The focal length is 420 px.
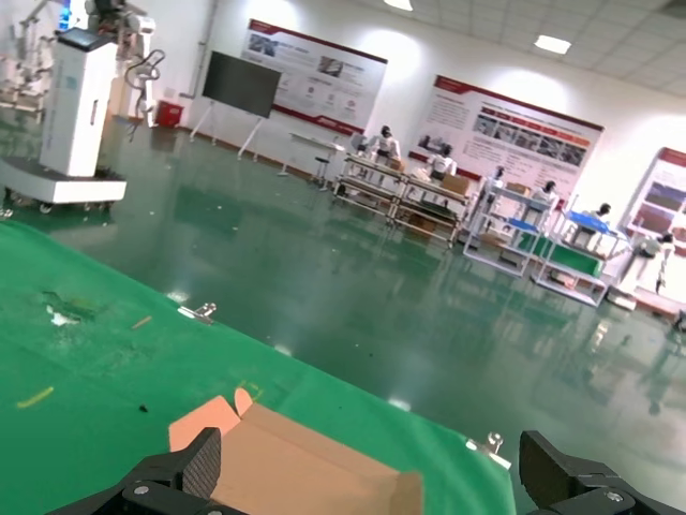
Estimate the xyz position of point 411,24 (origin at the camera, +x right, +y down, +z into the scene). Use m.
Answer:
(0.997, -3.581, 6.321)

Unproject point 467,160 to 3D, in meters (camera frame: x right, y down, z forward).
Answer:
(1.887, -1.539, 6.456)

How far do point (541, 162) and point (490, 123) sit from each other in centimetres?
95.5

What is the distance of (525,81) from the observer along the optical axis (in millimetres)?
6106

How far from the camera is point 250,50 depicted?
6802 millimetres

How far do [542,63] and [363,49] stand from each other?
2647 millimetres

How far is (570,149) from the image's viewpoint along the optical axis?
6098 mm

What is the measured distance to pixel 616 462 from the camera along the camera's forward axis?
228.3cm

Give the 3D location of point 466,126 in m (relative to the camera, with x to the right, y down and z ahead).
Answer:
(1.852, -2.047, 6.384)

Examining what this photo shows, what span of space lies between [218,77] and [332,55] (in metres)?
1.863

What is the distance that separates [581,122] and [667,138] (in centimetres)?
113.0

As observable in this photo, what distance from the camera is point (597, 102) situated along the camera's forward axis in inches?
233.86

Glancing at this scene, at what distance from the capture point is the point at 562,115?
607.4 cm

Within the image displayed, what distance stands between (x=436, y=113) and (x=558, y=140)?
1.829m

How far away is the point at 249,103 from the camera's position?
668.6 cm

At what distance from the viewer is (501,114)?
6.238m

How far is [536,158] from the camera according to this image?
6.217m

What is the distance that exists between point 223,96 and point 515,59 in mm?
4495
